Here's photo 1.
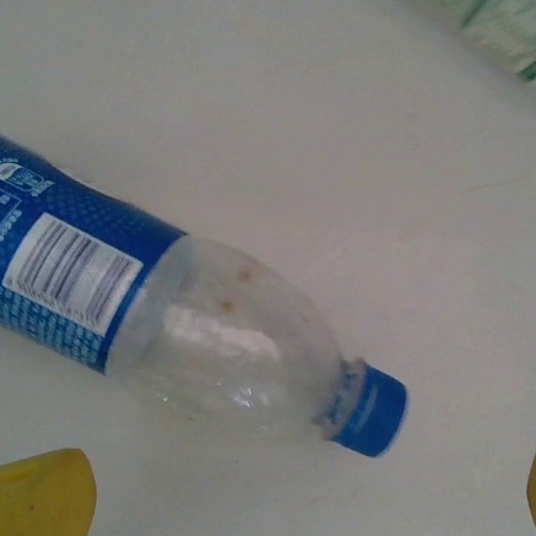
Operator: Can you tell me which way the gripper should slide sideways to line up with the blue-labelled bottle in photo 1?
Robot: Left.
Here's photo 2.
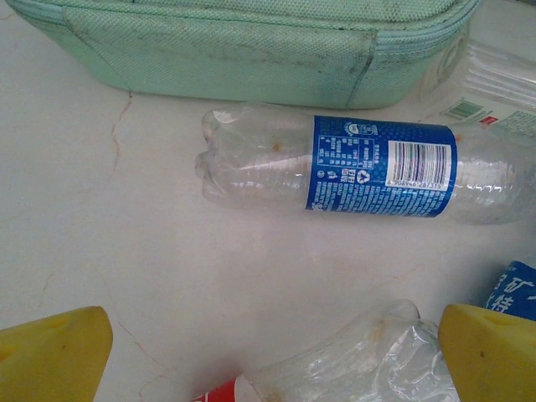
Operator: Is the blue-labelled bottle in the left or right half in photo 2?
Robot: Right.
